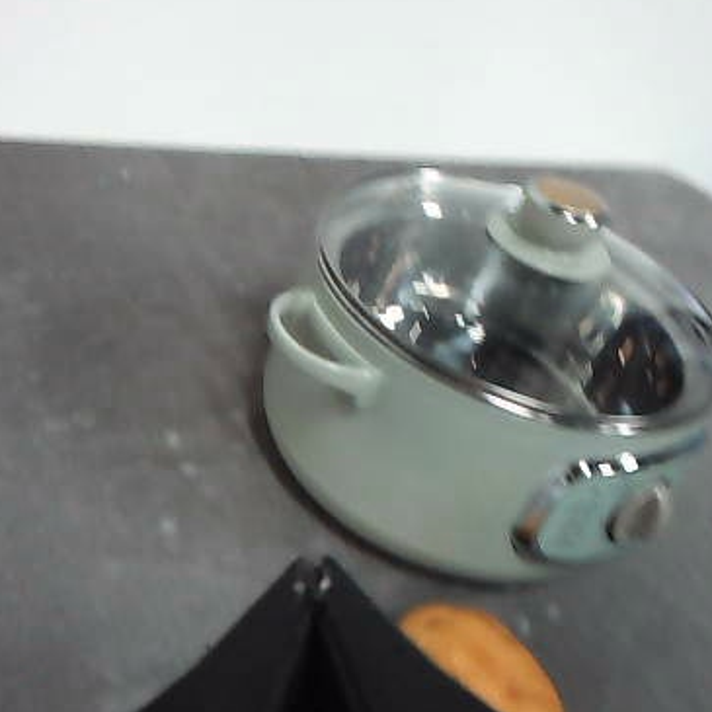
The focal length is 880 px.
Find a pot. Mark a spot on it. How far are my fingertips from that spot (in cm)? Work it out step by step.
Where the fingertips would meet: at (312, 587), depth ≈ 13.3 cm
Pot: at (412, 422), depth ≈ 42.2 cm
Forward = object depth - fingertip depth = 42.2 - 13.3 = 28.9 cm
Right of the fingertips ≈ 4.8 cm
Down from the fingertips ≈ -2.0 cm
Straight-line distance = √(forward² + right² + down²) = √(28.9² + 4.8² + (-2.0)²) = 29.4 cm
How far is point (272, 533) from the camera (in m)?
0.490
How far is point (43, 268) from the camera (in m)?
0.621
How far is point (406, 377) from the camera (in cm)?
41.5
